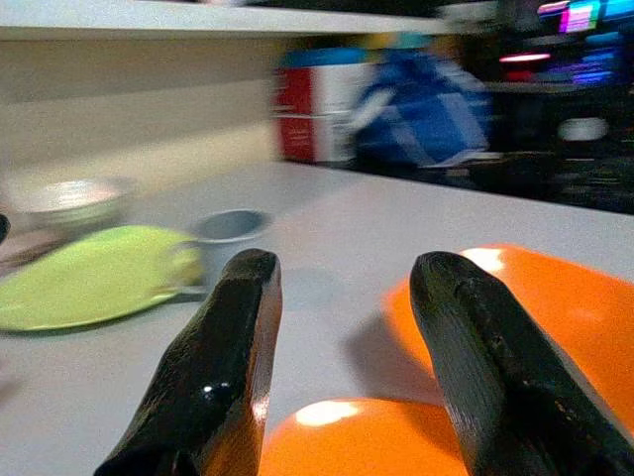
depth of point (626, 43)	90.7 centimeters.
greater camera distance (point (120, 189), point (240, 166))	Point (240, 166).
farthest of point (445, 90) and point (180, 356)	Point (445, 90).
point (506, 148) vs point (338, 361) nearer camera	Point (338, 361).
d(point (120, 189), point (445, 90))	62.3 centimeters.
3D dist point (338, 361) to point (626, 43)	105.8 centimeters.
